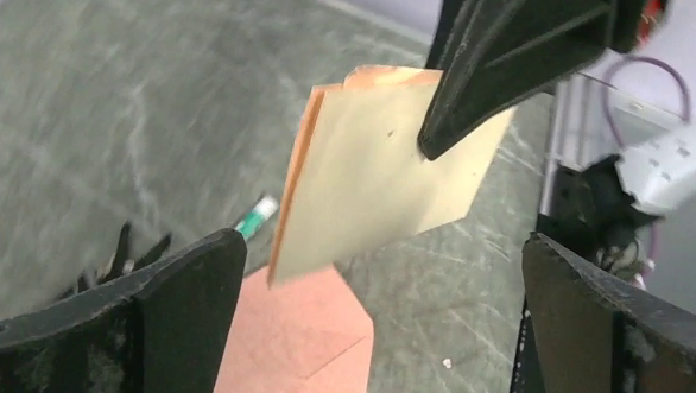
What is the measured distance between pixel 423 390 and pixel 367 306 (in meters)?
0.10

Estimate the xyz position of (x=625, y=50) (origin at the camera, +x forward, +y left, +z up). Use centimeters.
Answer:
(17.7, -10.2, 5.4)

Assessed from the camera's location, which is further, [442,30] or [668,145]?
[668,145]

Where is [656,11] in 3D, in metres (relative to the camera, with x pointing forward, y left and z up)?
(0.167, -0.109, 0.065)

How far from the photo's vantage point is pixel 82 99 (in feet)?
2.00

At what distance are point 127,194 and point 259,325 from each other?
20.0 centimetres

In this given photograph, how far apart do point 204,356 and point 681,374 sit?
0.327 feet

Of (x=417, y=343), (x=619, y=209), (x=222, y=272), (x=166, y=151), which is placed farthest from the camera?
(x=166, y=151)

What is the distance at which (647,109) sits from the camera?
753mm

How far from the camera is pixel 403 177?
0.18 m

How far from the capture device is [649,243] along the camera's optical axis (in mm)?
642

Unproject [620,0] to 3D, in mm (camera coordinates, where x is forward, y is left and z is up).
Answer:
(164, -93, 67)

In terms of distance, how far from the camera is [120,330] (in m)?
0.09

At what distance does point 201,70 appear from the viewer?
2.148 ft

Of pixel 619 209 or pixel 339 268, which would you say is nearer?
pixel 619 209

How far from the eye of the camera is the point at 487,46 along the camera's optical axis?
0.529 ft

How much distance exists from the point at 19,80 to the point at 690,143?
705 millimetres

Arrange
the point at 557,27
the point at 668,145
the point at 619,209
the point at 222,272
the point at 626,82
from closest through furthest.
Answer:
the point at 222,272 → the point at 557,27 → the point at 668,145 → the point at 619,209 → the point at 626,82

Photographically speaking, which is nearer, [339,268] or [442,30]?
[442,30]

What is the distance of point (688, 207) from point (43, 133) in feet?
2.69

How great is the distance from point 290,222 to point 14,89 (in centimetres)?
58.0

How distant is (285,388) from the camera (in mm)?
503

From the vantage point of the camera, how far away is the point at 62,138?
1.918ft
